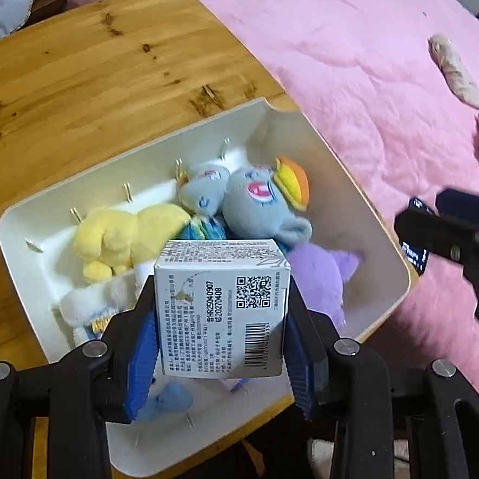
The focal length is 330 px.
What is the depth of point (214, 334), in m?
0.097
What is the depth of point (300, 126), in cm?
32.6
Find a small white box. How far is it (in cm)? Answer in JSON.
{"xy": [221, 293], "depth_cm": 9.6}
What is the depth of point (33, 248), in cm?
28.3
